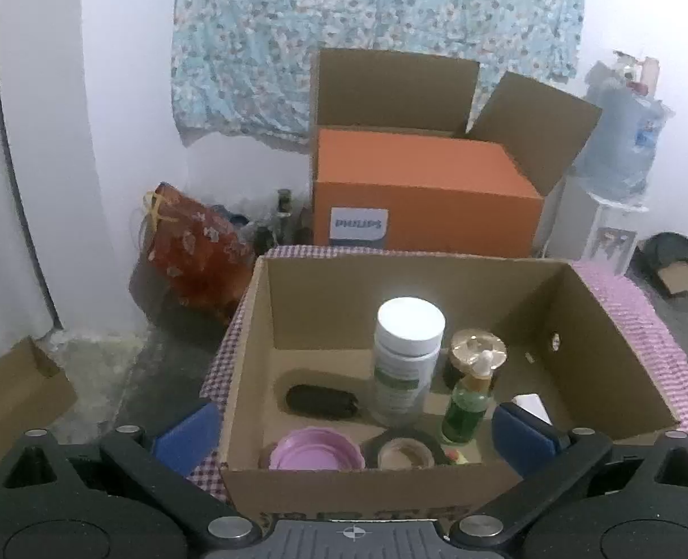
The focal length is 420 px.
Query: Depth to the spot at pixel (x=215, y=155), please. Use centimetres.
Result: approx. 137.2 cm
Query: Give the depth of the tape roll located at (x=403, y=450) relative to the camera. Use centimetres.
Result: approx. 31.9 cm
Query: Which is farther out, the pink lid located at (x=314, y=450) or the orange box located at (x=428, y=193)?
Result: the orange box
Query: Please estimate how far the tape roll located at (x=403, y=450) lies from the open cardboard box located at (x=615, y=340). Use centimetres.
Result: approx. 19.8 cm
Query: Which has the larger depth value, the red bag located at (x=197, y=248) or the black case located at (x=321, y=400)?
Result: the red bag
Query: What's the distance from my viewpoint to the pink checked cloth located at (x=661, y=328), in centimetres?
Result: approx. 47.2 cm
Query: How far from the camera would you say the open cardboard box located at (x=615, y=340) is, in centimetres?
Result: approx. 29.8 cm
